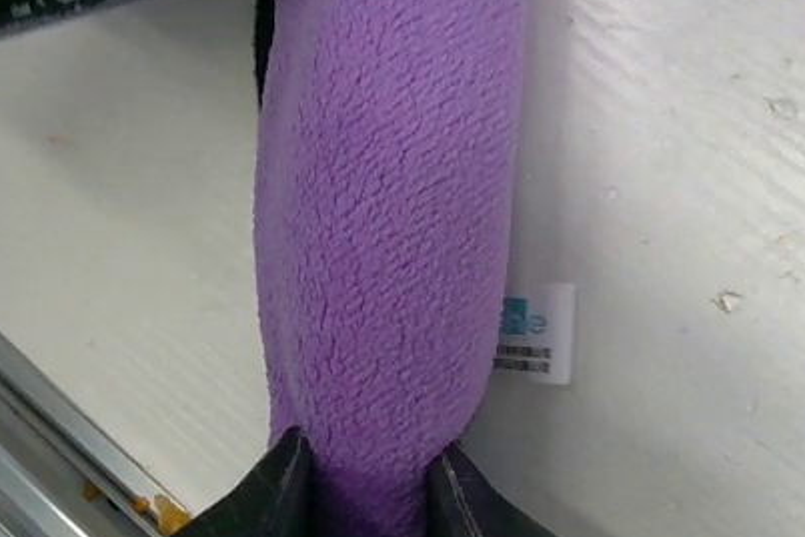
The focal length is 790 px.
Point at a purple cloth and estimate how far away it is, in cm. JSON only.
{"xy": [395, 61], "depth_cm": 12.5}
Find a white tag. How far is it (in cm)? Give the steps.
Pixel: (537, 321)
Opposite edges: (532, 380), (540, 284)
Apparent span = √((540 − 532)² + (380 − 284)²) = 96 px
Real span ≈ 2.0 cm
Distance = focal length × real span / apparent span = 790 × 2.0 / 96 = 16.5 cm
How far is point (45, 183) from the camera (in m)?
0.21
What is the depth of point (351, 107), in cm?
12.5
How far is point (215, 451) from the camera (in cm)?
19.4
